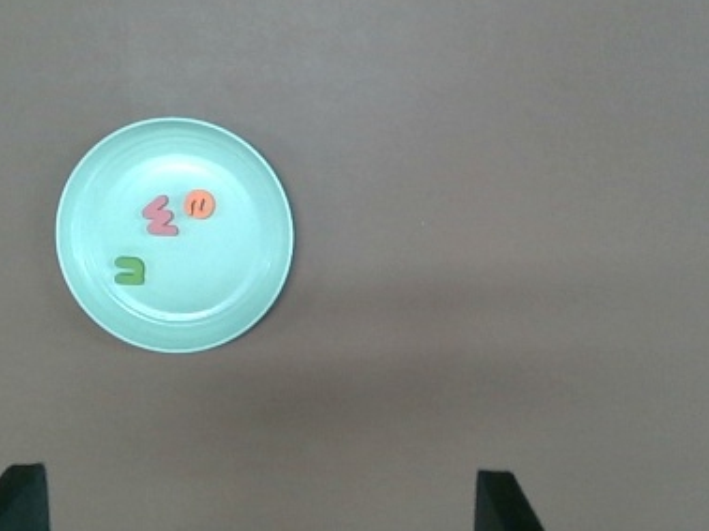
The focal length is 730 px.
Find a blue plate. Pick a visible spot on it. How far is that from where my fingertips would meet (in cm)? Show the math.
Where the fingertips would meet: at (268, 484), depth ~ 16.4 cm
Blue plate: at (175, 227), depth ~ 62.6 cm
Ahead = object depth - fingertip depth = 62.6 - 16.4 = 46.2 cm
Right of the fingertips ~ -11.0 cm
Down from the fingertips ~ -5.3 cm
Total distance = sqrt(ahead**2 + right**2 + down**2) = sqrt(46.2**2 + (-11.0)**2 + (-5.3)**2) = 47.8 cm
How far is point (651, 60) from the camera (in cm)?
61.6
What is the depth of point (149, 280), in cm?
63.0
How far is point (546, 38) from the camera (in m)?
0.614
